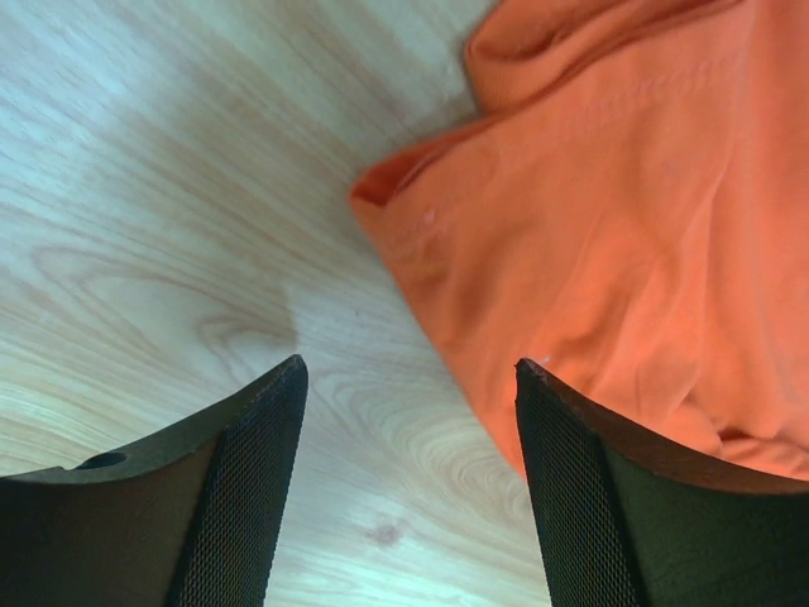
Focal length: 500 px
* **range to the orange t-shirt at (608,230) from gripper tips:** 83mm
